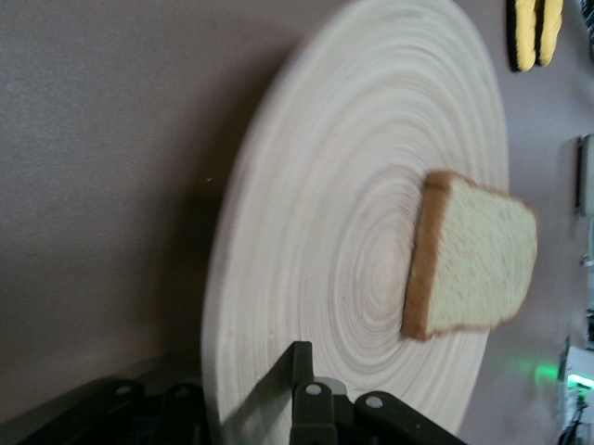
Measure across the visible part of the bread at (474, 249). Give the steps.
Actual size ≈ 10.0 cm
Opposite edges: (461, 328), (485, 189)
Apparent size = √((485 − 461)² + (328 − 189)²) = 141 px
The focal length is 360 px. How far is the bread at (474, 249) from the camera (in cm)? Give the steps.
Depth = focal length × actual size / apparent size = 360 × 10.0 / 141 = 25.5 cm
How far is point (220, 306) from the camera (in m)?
0.114
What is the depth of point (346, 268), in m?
0.188
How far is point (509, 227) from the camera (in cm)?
27.7
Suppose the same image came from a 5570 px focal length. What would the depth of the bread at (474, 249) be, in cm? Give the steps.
Depth = focal length × actual size / apparent size = 5570 × 10.0 / 141 = 395.0 cm
